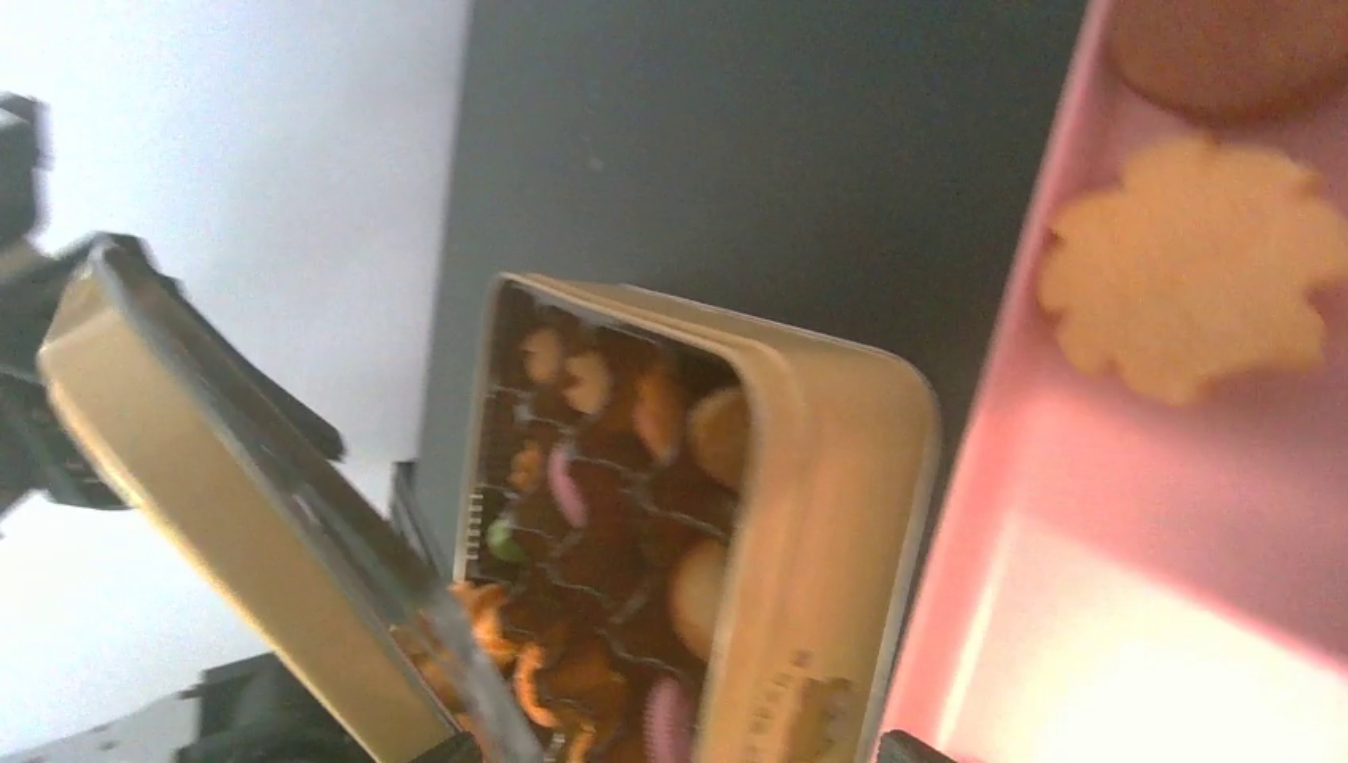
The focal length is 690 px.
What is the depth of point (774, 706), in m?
0.162
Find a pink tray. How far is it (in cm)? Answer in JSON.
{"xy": [1131, 628], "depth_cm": 12.6}
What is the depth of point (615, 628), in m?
0.210
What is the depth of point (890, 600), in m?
0.176
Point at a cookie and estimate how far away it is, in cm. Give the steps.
Position in the image: (1191, 255)
Opposite edges: (1164, 400), (1224, 145)
Size in pixels = √((1224 - 1164)² + (400 - 145)²) = 262 px
Actual size ≈ 4.2 cm
Distance from the camera = focal length × actual size / size in pixels = 690 × 4.2 / 262 = 11.1 cm
